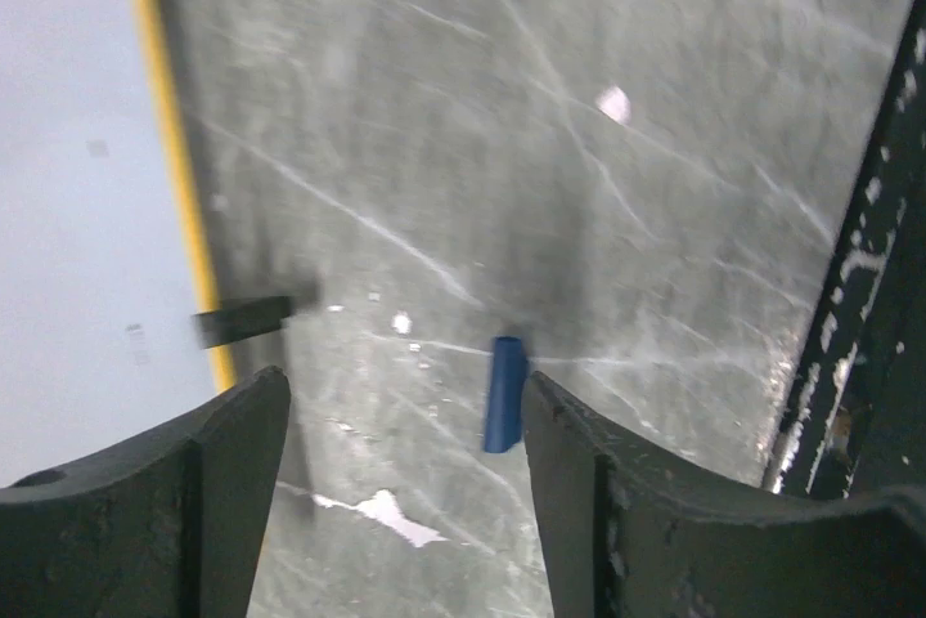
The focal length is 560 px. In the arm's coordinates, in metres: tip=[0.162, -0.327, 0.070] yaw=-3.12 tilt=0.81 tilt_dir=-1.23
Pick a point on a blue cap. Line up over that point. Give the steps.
Blue cap: at (506, 393)
Going straight down, the gripper lands at: (463, 340)
Offset right in the image ≈ 0.017 m
Offset up in the image ≈ -0.018 m
Image right, in the arm's axes = (cos(yaw), sin(yaw)) = (cos(-3.12), sin(-3.12)) = (-1.000, -0.022)
Image up, in the arm's axes = (-sin(yaw), cos(yaw)) = (0.022, -1.000)
Move = offset right × image right + offset up × image up = 0.017 × (-1.000, -0.022) + (-0.018) × (0.022, -1.000) = (-0.017, 0.018) m
New position = tip + move = (0.162, -0.327) + (-0.017, 0.018) = (0.145, -0.309) m
Length of the move = √((-0.017)² + 0.018²) = 0.025 m
Lined up before the move (within 0.02 m)? 0.025 ≥ 0.02, so no
